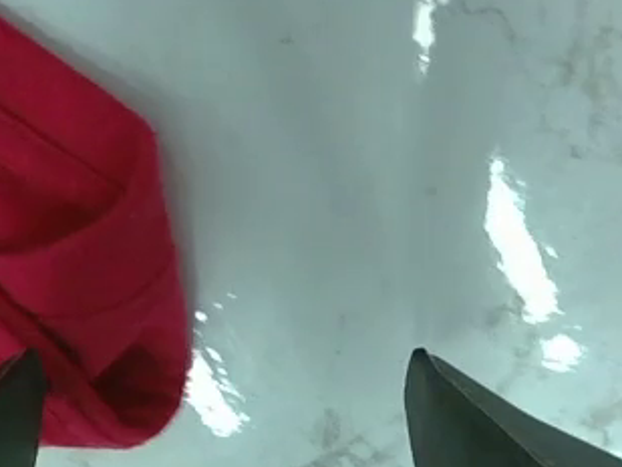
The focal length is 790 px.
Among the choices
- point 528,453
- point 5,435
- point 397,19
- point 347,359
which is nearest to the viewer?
point 528,453

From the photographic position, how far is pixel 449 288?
15.9 cm

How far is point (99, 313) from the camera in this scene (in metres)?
0.153

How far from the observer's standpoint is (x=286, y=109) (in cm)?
14.6

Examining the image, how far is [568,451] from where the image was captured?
98 millimetres

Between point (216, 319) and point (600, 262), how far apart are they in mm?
76

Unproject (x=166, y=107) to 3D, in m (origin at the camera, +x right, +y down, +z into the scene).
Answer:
(-0.027, -0.023, 0.146)

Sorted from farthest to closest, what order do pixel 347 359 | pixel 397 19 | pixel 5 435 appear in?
pixel 347 359 → pixel 397 19 → pixel 5 435

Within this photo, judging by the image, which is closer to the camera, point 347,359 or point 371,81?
point 371,81

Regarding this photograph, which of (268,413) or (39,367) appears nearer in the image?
(39,367)

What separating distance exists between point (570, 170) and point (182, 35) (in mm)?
75

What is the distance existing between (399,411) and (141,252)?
65mm

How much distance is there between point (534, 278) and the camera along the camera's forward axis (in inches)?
6.22

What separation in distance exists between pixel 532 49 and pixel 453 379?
5.9 cm

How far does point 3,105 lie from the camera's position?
0.142 metres

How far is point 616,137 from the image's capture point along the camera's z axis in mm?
148

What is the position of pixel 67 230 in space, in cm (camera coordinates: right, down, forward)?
(-4.7, -0.1, 14.8)

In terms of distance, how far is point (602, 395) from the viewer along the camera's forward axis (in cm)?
16.8

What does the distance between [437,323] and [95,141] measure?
0.076m

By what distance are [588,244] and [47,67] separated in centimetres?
10.7

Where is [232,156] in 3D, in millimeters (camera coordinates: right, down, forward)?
(-15, -15, 149)

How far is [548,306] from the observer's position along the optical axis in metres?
0.160

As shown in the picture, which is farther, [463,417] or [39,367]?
[39,367]
